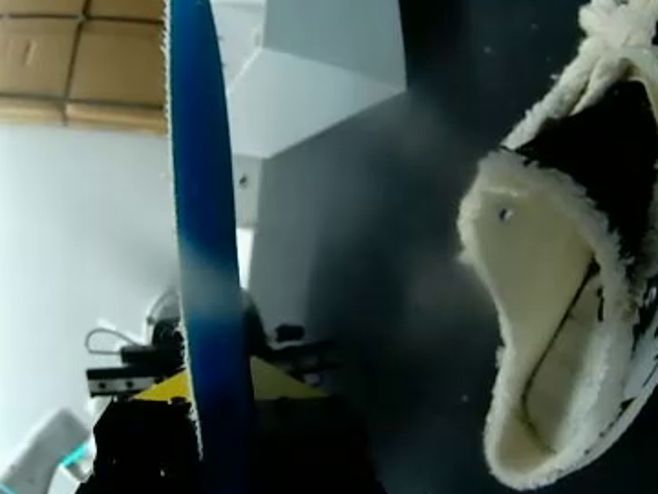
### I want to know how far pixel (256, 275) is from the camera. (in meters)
0.658 meters

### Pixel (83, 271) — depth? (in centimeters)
121.8 centimeters

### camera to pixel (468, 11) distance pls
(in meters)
0.253 meters

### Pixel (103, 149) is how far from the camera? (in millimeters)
1201 millimeters

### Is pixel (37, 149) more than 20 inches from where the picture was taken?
yes

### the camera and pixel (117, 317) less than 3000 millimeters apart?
yes

